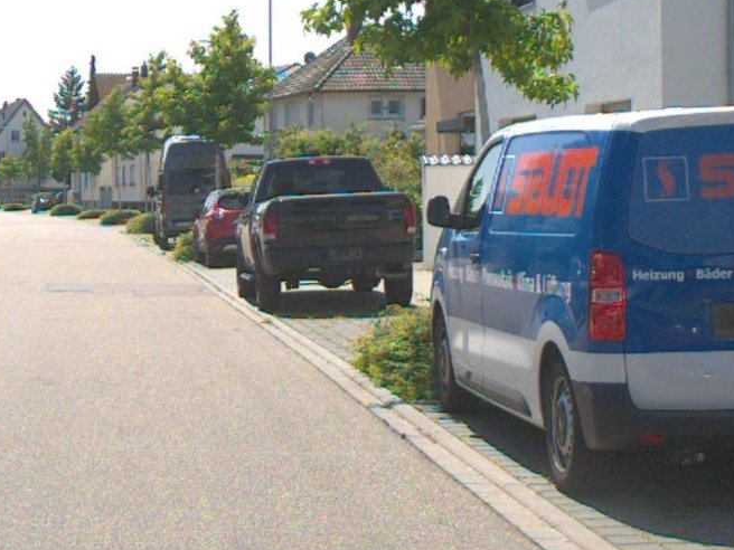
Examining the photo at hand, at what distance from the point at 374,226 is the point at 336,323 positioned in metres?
1.95

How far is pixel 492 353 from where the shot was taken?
36.5 feet

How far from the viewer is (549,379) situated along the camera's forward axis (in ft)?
32.3

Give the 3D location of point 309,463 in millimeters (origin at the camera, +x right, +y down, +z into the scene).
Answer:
(-335, 1019, 10362)

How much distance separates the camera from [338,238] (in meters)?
23.0

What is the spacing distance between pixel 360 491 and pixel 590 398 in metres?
1.30

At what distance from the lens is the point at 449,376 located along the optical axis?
12.9 metres

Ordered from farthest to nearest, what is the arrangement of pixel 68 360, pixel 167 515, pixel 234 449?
pixel 68 360, pixel 234 449, pixel 167 515

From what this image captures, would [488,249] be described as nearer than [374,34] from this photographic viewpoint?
Yes

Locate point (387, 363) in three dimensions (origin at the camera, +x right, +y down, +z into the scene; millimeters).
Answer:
(150, 668, 14463)

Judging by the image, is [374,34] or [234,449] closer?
[234,449]

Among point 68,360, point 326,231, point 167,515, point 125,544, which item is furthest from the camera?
point 326,231

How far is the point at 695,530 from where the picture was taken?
28.0ft

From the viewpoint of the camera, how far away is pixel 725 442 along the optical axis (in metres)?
8.86

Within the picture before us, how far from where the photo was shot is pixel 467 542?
8.18 meters

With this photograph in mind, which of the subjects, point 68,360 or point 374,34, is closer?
point 374,34

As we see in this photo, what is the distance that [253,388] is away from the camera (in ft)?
46.7

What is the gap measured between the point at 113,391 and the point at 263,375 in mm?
1805

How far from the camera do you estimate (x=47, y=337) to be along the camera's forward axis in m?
19.0

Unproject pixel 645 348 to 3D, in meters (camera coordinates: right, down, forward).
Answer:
(1.31, 0.33, 8.90)

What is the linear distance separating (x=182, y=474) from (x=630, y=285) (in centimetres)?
261

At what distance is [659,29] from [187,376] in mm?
7911

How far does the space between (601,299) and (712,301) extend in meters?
0.51
